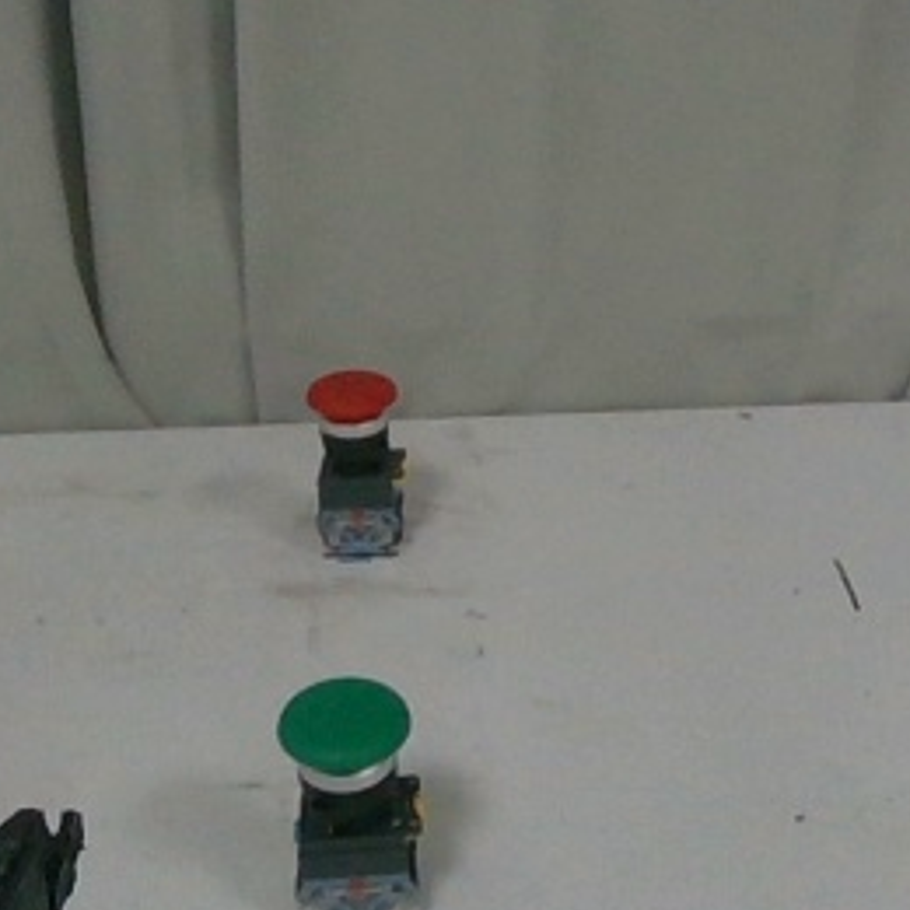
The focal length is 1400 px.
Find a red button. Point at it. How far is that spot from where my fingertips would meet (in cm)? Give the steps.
Where the fingertips would meet: pixel (575, 816), depth: about 10.0 cm
Red button: pixel (348, 397), depth: about 58.5 cm
Ahead = object depth - fingertip depth = 58.5 - 10.0 = 48.5 cm
Right of the fingertips: about -5.7 cm
Down from the fingertips: about -6.7 cm
Total distance = sqrt(ahead^2 + right^2 + down^2) = sqrt(48.5^2 + (-5.7)^2 + (-6.7)^2) = 49.3 cm
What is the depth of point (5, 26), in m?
0.580
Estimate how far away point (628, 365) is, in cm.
70.1
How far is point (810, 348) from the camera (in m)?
0.698
